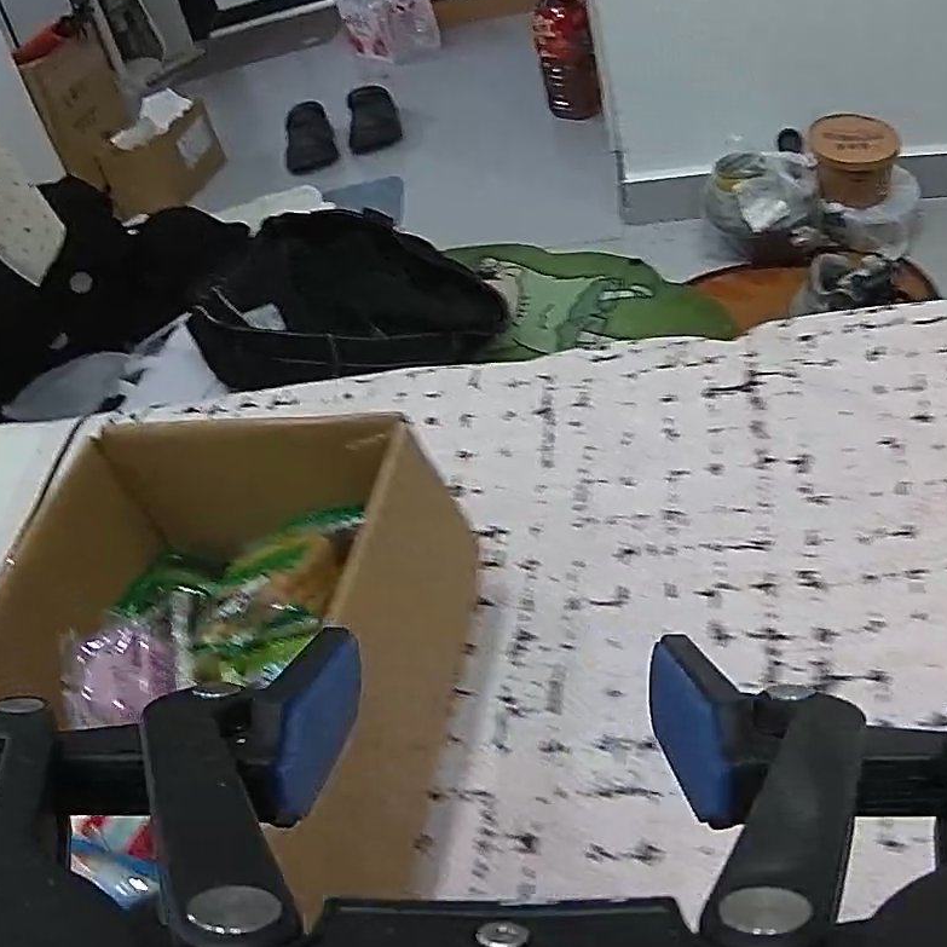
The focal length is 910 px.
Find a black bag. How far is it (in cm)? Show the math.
Pixel: (333, 293)
Endpoints: (192, 312), (476, 274)
Apparent span = √((476 − 192)² + (312 − 274)²) = 287 px
Actual span ≈ 37.9 cm
Depth = focal length × actual span / apparent span = 910 × 37.9 / 287 = 120.2 cm
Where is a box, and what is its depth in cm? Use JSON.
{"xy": [70, 86], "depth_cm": 168.9}
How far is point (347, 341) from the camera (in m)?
1.047
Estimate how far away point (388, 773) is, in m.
0.272
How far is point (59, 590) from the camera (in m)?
0.334
